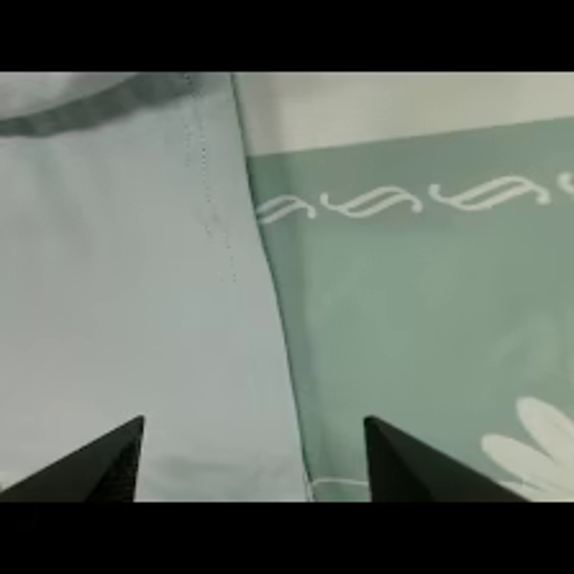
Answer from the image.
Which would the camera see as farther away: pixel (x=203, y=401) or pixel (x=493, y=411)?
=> pixel (x=203, y=401)
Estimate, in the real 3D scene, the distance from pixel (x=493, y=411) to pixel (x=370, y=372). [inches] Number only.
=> 1.8
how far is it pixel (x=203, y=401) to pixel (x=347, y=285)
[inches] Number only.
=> 3.7
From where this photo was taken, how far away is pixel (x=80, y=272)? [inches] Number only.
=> 10.5
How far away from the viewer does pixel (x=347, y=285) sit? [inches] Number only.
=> 8.5
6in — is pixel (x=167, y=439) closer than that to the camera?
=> no
